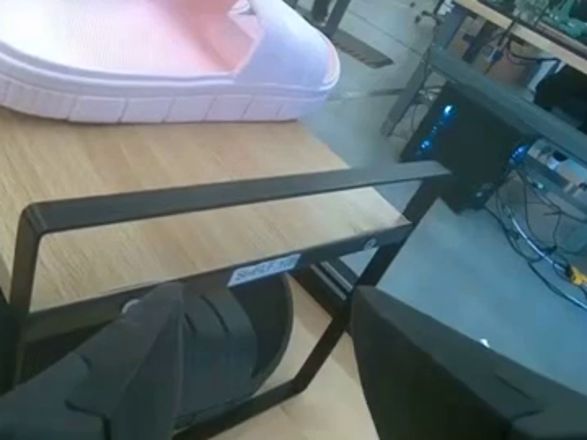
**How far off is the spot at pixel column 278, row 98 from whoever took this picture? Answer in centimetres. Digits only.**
27.3

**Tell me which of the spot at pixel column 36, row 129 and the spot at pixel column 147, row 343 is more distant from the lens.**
spot at pixel column 36, row 129

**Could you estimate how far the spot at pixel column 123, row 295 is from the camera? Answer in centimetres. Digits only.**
16.5

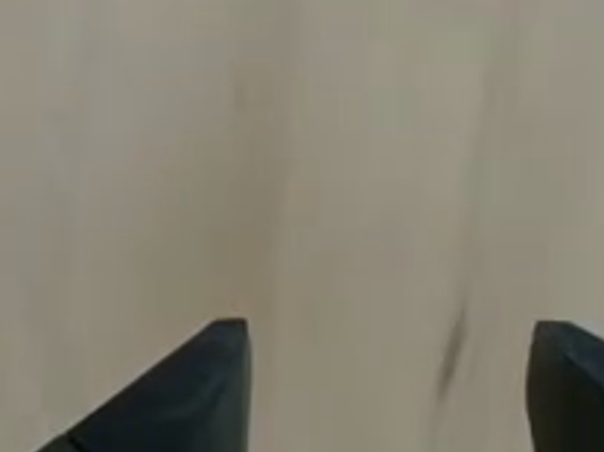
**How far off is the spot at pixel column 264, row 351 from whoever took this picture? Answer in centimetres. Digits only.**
23.4

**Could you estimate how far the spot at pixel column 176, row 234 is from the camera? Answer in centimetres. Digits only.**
23.2

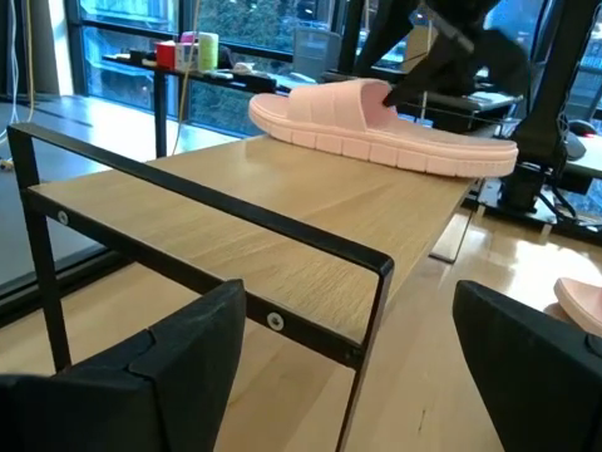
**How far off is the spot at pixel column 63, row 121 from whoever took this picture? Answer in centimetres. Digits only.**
344.7

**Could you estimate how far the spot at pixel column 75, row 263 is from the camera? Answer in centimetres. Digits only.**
37.1

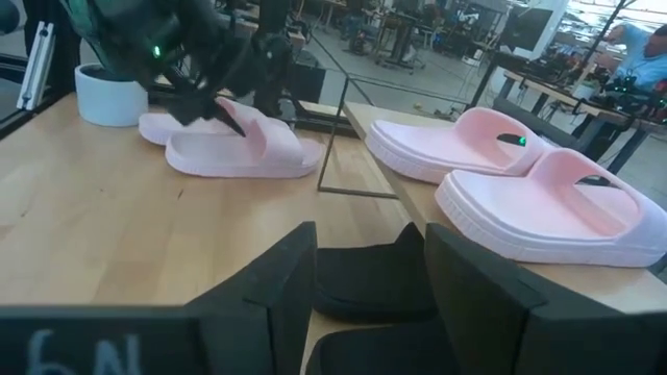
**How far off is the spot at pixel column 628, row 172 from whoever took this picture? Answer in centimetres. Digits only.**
333.0

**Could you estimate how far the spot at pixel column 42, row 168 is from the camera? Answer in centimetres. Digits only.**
43.0

